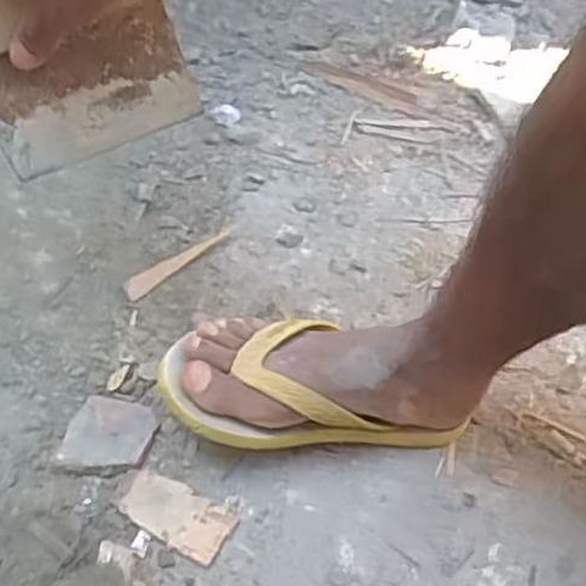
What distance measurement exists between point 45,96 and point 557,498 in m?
0.435

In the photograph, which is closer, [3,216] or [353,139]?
[3,216]

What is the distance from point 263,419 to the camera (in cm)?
48.7

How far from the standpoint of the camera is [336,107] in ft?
2.536

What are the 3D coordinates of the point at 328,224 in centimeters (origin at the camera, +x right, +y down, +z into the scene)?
(3.1, -6.0, 67.9)

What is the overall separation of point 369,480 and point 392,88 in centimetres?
43.4

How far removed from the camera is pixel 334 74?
0.788 metres

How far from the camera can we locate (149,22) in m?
0.462

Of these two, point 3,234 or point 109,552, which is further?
point 3,234

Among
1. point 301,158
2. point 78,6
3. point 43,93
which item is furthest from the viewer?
point 301,158

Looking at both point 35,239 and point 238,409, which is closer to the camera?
point 238,409

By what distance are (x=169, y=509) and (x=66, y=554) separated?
0.073m

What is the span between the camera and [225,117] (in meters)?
0.743

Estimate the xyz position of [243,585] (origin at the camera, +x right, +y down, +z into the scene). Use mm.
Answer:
(-32, 189, 472)

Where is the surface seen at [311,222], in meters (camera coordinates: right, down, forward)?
(0.016, -0.062, 0.678)

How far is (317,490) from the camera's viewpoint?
519 millimetres

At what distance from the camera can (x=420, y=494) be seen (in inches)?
20.68

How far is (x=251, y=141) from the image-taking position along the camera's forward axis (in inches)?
28.85

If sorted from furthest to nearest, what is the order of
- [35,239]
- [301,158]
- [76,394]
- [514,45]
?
[514,45] → [301,158] → [35,239] → [76,394]

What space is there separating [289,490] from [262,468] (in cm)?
2.5

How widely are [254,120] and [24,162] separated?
30.2cm

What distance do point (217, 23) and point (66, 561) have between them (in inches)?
23.48

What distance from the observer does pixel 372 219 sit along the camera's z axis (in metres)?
0.689
